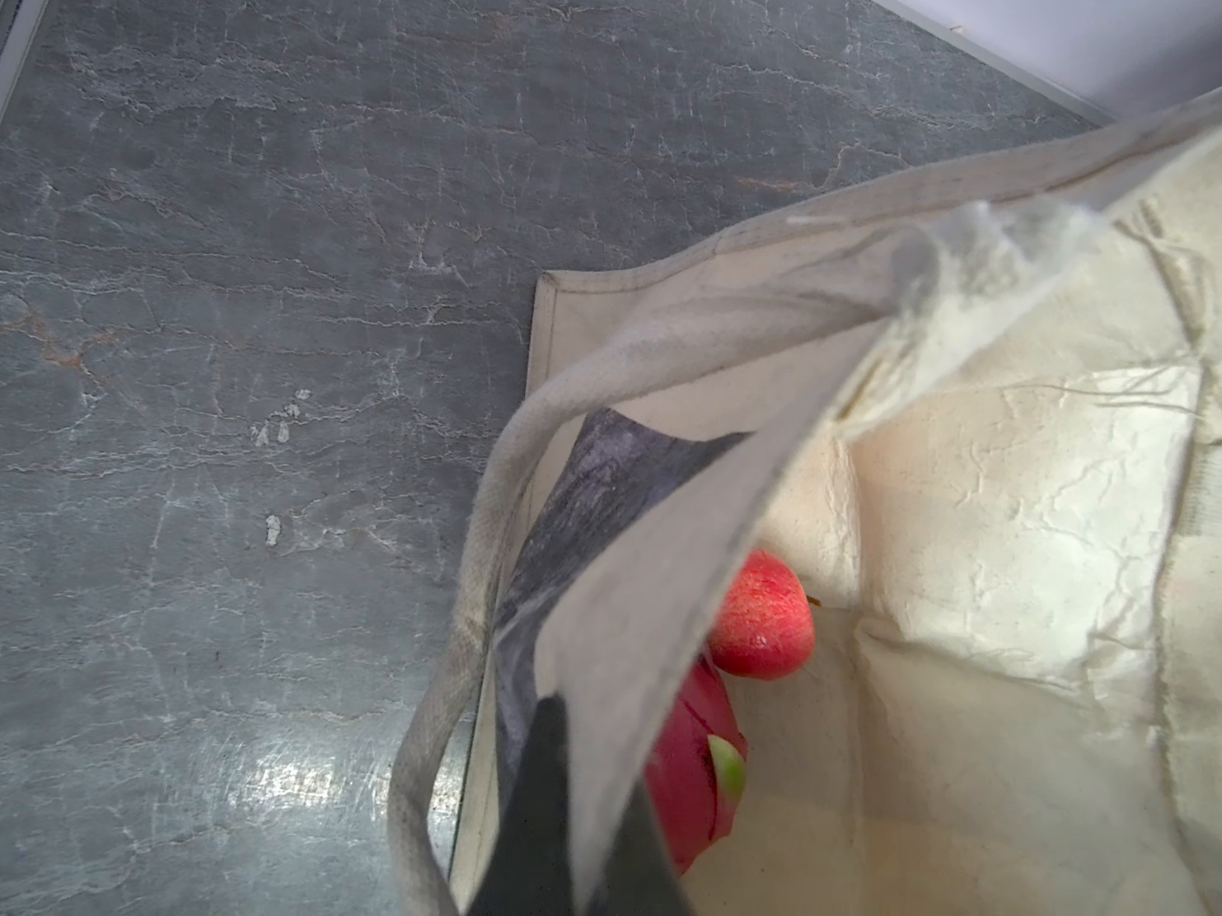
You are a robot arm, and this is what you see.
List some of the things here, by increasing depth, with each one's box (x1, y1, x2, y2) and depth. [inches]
- red apple: [644, 656, 747, 873], 9.3 in
- red apple: [707, 549, 815, 680], 10.6 in

